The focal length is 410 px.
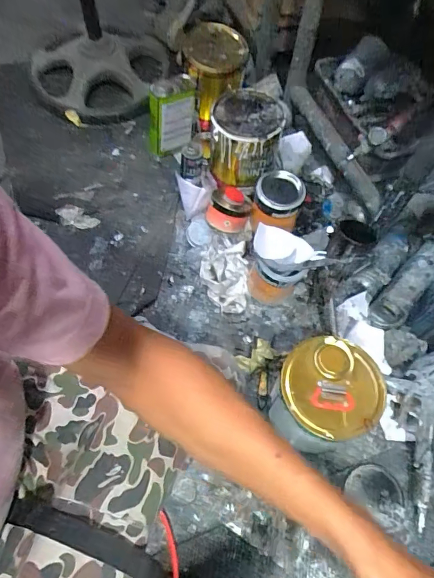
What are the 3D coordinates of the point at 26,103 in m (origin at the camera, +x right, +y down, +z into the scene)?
(-0.538, -0.525, 1.156)

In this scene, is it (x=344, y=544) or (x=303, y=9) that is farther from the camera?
(x=303, y=9)

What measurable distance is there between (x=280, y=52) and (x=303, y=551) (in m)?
1.24

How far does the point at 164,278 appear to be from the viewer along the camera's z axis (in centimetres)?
94.6

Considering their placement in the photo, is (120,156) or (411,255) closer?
(411,255)

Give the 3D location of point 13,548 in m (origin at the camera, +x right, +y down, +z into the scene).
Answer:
(-0.203, 0.260, 0.405)

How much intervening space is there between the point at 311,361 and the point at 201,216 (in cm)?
48.2

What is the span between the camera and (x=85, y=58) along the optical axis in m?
1.21

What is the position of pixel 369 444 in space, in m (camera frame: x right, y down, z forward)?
(0.303, 0.310, 0.806)

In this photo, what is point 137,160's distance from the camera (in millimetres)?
1099

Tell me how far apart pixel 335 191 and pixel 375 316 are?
0.37 m

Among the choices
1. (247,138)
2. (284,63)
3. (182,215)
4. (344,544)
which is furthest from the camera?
(284,63)

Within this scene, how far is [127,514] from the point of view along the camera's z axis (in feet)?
1.37

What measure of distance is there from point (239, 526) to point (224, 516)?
0.03m

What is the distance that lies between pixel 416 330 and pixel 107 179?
0.83m

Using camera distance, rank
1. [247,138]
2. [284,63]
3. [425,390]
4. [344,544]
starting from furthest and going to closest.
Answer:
[284,63]
[247,138]
[425,390]
[344,544]

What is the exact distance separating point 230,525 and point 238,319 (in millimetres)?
396

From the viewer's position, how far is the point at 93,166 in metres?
1.09

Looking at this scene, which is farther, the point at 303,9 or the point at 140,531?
the point at 303,9

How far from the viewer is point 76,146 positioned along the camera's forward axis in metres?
1.13

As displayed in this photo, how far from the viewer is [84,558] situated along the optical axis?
1.245ft

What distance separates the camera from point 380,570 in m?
0.28

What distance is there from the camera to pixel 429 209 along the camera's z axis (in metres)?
0.86
